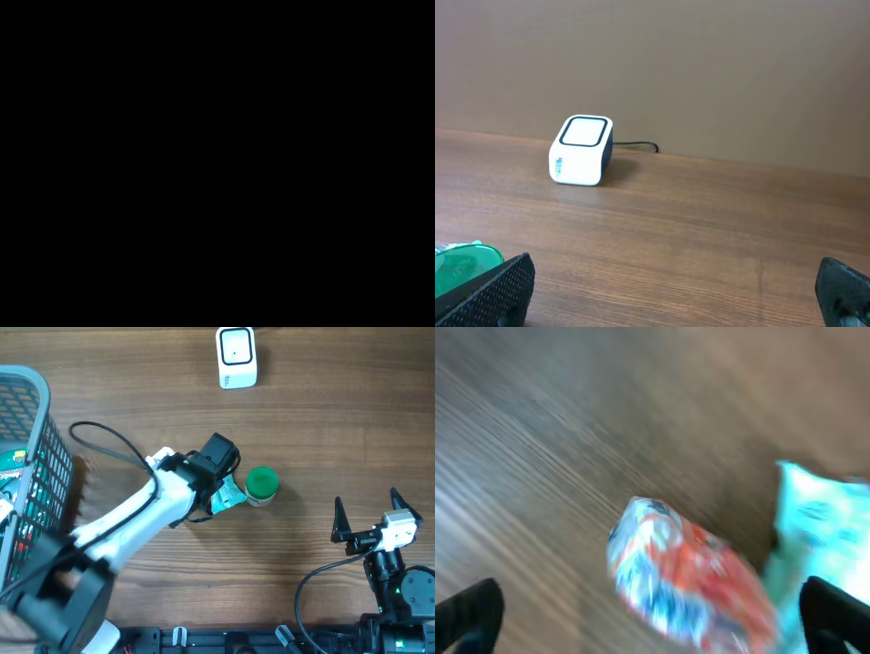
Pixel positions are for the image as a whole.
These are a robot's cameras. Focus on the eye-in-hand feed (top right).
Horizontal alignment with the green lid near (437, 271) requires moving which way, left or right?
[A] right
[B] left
B

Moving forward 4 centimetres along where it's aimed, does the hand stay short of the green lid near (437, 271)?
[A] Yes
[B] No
A

